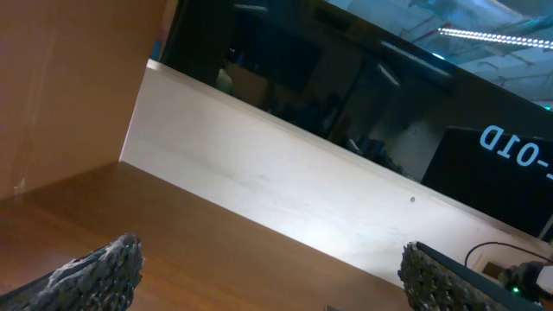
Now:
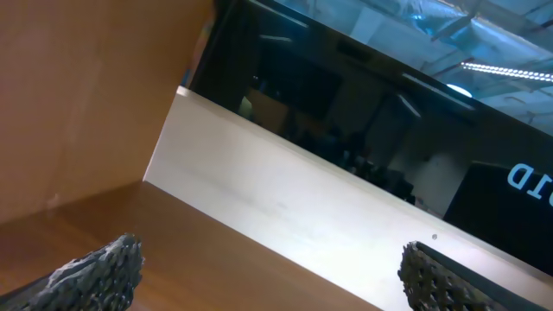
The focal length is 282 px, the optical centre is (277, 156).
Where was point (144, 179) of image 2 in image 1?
[121, 159]
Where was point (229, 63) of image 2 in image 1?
[202, 33]
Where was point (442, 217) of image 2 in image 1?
[420, 181]
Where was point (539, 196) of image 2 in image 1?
[508, 155]
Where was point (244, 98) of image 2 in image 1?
[222, 71]
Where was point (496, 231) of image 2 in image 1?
[468, 192]
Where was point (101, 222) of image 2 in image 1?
[78, 206]
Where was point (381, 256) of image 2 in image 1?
[363, 222]
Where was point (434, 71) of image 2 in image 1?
[412, 38]
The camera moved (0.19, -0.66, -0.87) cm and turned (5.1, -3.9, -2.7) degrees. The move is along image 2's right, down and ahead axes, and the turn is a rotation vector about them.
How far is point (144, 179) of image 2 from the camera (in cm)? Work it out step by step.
Same point in image 1: (121, 159)
Lens distortion: small
With the camera's turn undone = (121, 159) rotated by (-5.1, 3.9, 2.7) degrees = (144, 177)
Disparity in y = 177 - 179 = -2 px, too small to triangulate
Depth by eye ≈ 106.7 cm
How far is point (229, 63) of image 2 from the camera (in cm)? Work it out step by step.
Same point in image 1: (202, 33)
Lens distortion: small
With the camera's turn undone = (202, 33) rotated by (-5.1, 3.9, 2.7) degrees = (229, 61)
Disparity in y = 61 - 63 = -2 px, too small to triangulate
Depth by eye ≈ 102.2 cm
